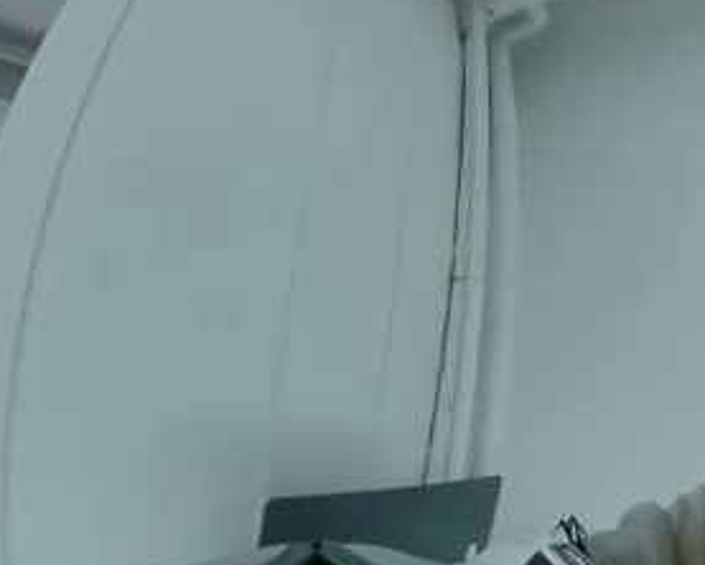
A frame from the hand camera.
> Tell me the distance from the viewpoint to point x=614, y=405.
36.4 inches
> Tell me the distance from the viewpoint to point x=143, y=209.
22.0 inches
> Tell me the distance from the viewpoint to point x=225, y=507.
22.6 inches
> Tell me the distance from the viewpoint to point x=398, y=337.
37.6 inches
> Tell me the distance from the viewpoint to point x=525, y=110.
54.2 inches
